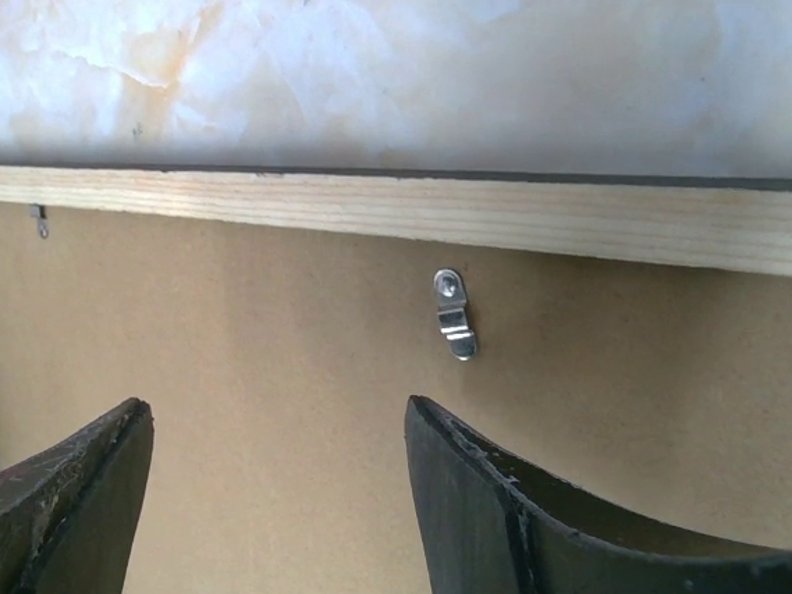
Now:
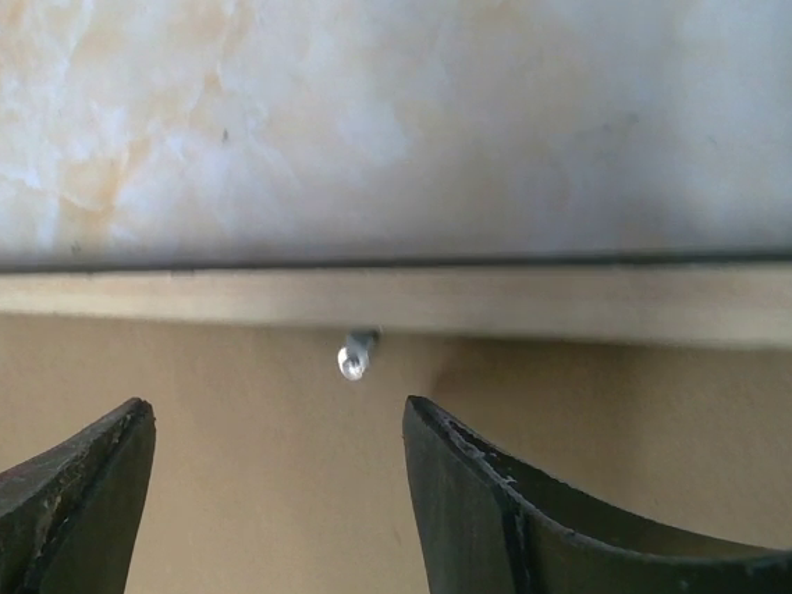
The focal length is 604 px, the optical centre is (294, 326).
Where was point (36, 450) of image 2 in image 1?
[88, 345]
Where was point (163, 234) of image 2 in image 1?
[232, 112]
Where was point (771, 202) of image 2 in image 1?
out of view
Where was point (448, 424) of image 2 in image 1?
on the gripper
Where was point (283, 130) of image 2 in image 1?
out of view
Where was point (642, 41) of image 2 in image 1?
out of view
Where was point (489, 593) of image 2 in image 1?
on the gripper
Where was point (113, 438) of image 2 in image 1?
on the gripper
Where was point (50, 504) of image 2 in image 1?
on the gripper
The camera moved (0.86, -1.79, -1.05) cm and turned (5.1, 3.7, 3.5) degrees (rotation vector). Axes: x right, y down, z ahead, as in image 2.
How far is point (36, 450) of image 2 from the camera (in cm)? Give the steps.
Match in image 1: (88, 345)
Lens distortion: small
With the camera's turn undone = (88, 345) rotated by (-5.1, -3.7, -3.5) degrees = (45, 414)
Parallax in y = 414 - 450 = -36 px
Pixels from centre = 414 - 326 = 88 px
Depth = (focal length * move down - pixels from centre * move ahead) / parallax = (604 * (-1.79) - 88 * (-1.05)) / (-36) = (-1081.16 - (-92.4)) / (-36) = -988.76 / (-36) = 27.5 cm
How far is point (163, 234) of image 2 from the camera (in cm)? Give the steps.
Match in image 1: (232, 112)
Lens distortion: small
With the camera's turn undone = (232, 112) rotated by (-5.1, -3.7, -3.5) degrees = (183, 174)
Parallax in y = 174 - 234 = -60 px
Pixels from centre = 174 - 326 = -152 px
Depth = (focal length * move down - pixels from centre * move ahead) / parallax = (604 * (-1.79) - (-152) * (-1.05)) / (-60) = (-1081.16 - 159.6) / (-60) = -1240.76 / (-60) = 20.7 cm
